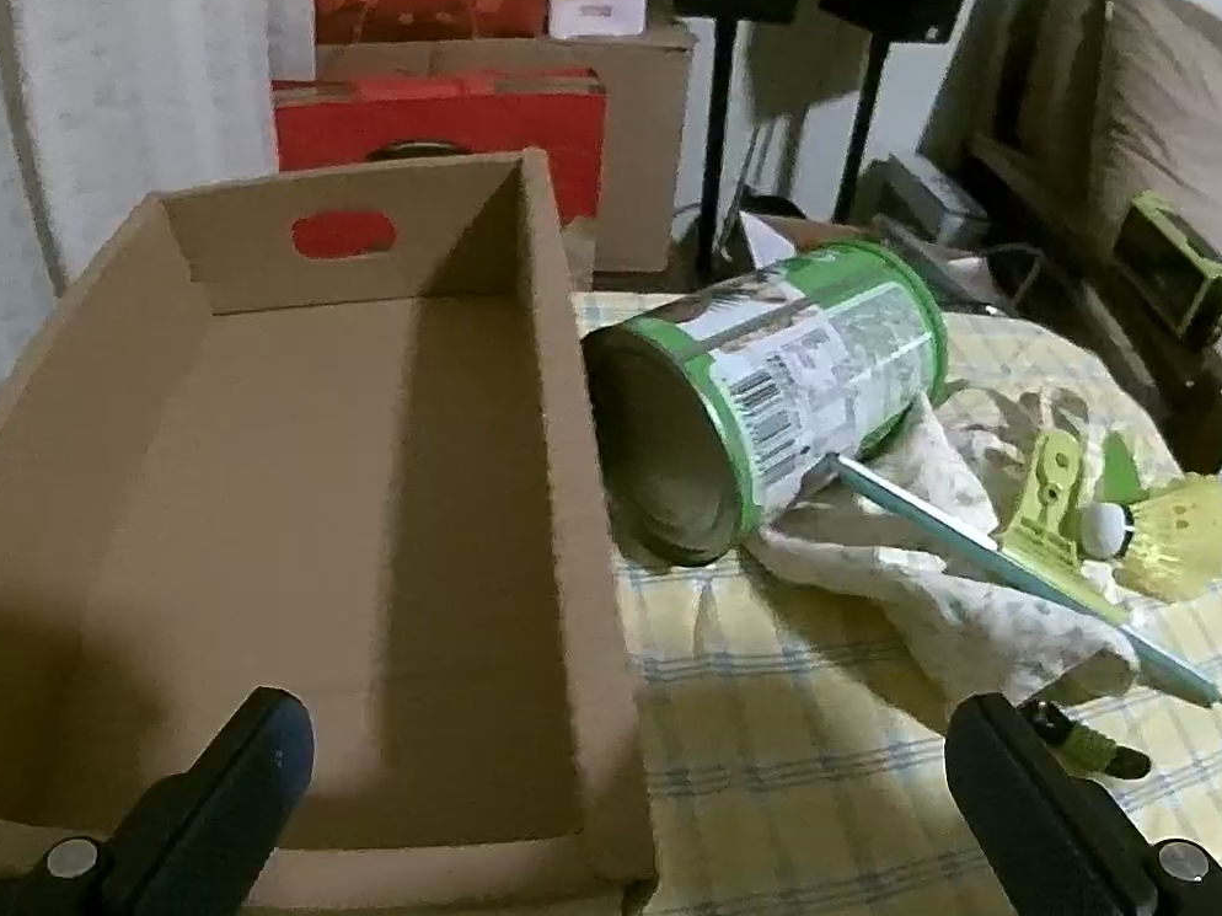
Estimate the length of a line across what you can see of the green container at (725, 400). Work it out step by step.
True size ≈ 8.6 cm
Opposite edges: (727, 282), (806, 489)
Size in the image = √((806 - 727)² + (489 - 282)²) = 222 px
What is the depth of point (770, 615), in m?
0.298
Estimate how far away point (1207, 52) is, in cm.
72.0
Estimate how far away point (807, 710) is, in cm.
26.8
